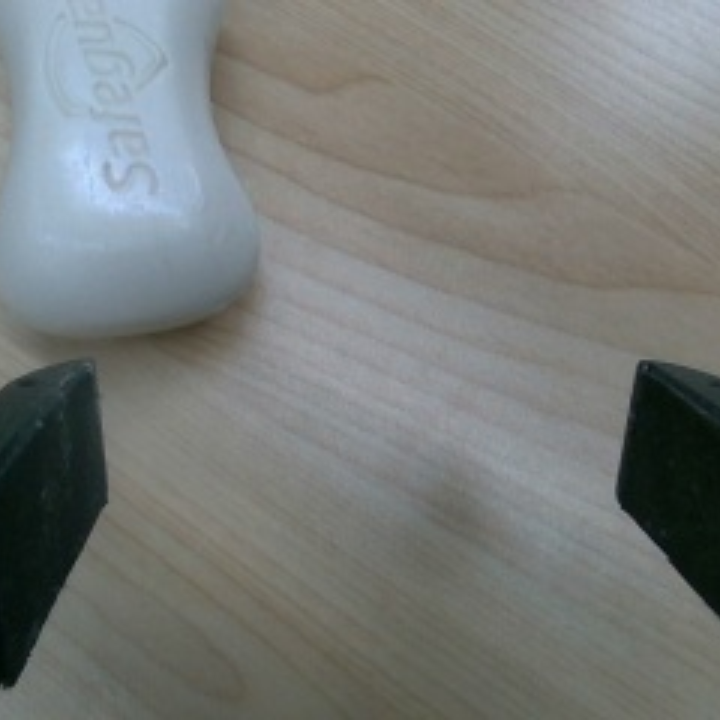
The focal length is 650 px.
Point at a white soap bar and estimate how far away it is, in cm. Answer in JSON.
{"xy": [121, 166], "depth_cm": 11.6}
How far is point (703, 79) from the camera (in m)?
0.163
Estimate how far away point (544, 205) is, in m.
0.152
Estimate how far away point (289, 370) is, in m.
0.140
